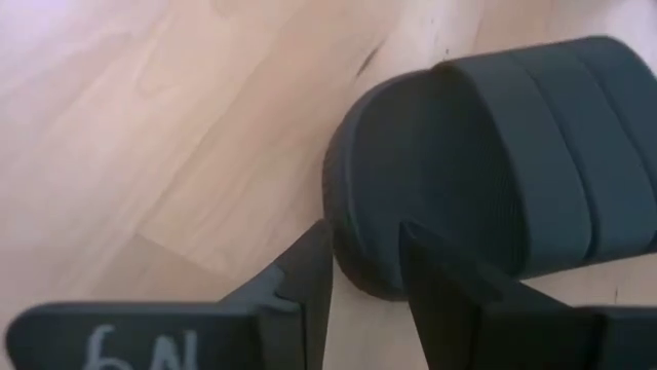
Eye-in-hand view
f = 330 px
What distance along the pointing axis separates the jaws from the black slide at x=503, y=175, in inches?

0.3 in forward.

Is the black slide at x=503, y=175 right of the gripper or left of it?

Easy: right.

